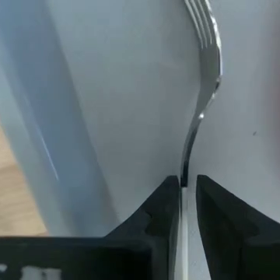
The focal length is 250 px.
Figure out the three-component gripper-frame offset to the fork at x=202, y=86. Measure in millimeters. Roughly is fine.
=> right 7 mm; up 42 mm; forward 8 mm
